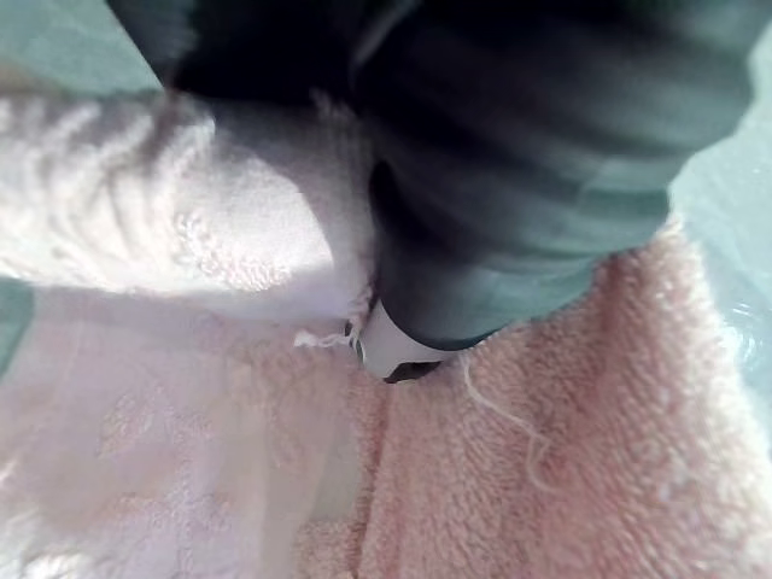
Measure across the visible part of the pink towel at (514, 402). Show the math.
Physical size: about 9.0 cm
Edge pixels: (348, 402), (747, 402)
Size in the image = 747 - 348 = 399 px
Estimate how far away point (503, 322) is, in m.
0.065
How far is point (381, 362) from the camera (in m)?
0.084
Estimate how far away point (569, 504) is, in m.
0.065
